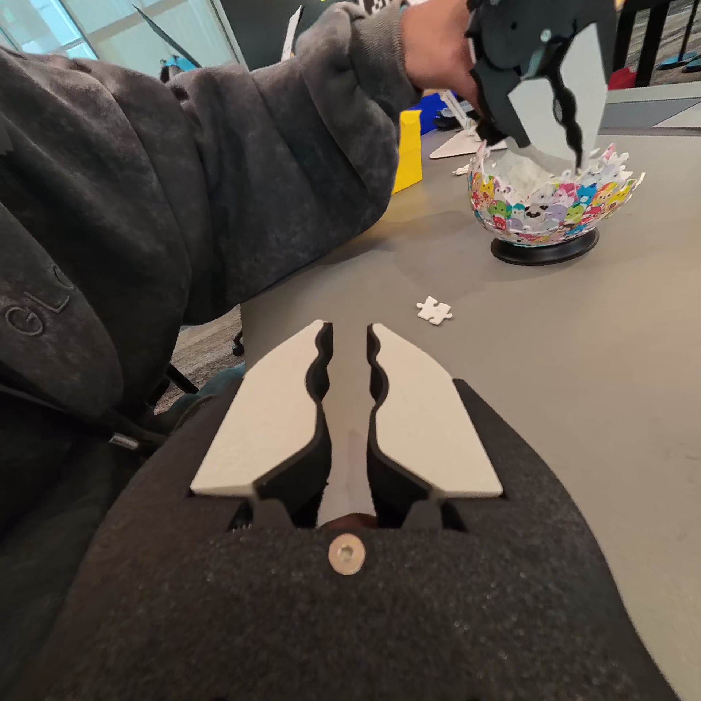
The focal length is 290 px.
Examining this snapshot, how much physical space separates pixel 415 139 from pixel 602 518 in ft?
1.84

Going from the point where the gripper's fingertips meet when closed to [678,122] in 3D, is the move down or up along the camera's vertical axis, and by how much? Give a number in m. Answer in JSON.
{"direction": "up", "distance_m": 0.280}

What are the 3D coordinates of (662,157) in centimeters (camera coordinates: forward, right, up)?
(33.1, 35.1, 21.6)

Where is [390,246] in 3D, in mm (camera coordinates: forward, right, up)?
(404, 54, 142)

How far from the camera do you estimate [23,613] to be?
0.15 m

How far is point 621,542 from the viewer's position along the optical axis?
0.430ft

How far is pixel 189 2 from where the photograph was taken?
3434mm

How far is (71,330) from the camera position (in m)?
0.21

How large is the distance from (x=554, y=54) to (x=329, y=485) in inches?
13.83

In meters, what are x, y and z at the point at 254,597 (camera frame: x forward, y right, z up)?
(0.044, -0.014, -0.037)

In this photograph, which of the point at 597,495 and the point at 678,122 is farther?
the point at 678,122

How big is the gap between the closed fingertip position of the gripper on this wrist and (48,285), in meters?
0.22

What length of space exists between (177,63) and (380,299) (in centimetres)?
374.0

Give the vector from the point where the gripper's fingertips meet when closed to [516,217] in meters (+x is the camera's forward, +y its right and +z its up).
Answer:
(0.099, 0.137, 0.099)

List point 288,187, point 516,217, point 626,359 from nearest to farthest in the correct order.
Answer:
point 626,359 < point 516,217 < point 288,187

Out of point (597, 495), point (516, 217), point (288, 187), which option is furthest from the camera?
point (288, 187)

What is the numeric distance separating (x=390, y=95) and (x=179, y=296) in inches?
12.12

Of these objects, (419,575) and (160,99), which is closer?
(419,575)

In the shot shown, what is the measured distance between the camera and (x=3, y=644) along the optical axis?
0.445 ft

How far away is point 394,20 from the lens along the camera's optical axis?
25.9 centimetres

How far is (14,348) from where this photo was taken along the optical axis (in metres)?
0.18

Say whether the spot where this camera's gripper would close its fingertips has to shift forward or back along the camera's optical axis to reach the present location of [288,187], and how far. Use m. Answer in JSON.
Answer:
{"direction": "forward", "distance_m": 0.213}

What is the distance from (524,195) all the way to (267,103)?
279 millimetres

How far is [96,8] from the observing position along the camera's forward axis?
3322 mm

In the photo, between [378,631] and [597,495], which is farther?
[597,495]

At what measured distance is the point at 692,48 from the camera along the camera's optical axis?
243.6cm

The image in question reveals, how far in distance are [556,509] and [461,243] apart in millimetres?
343
